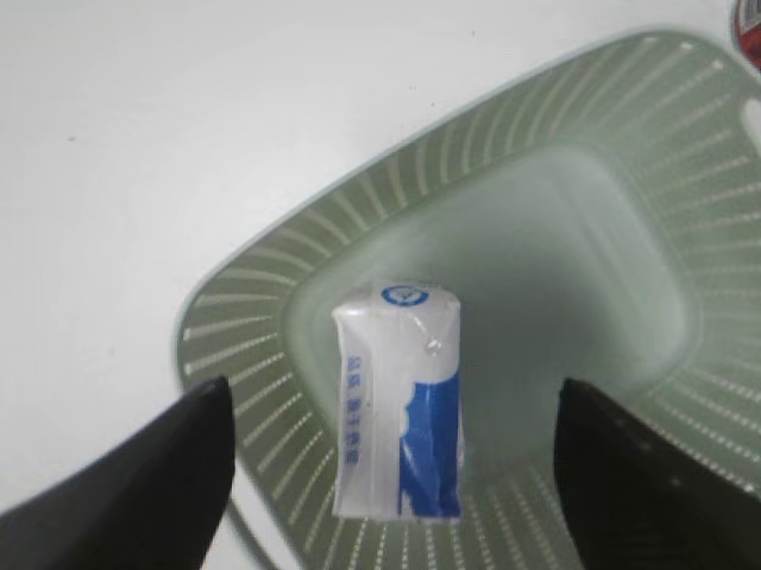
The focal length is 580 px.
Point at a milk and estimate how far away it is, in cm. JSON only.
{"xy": [397, 404], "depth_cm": 17.1}
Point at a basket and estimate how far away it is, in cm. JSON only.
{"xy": [572, 143], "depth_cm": 26.6}
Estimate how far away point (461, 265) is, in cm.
27.4
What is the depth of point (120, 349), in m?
0.28
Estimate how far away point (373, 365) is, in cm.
17.2
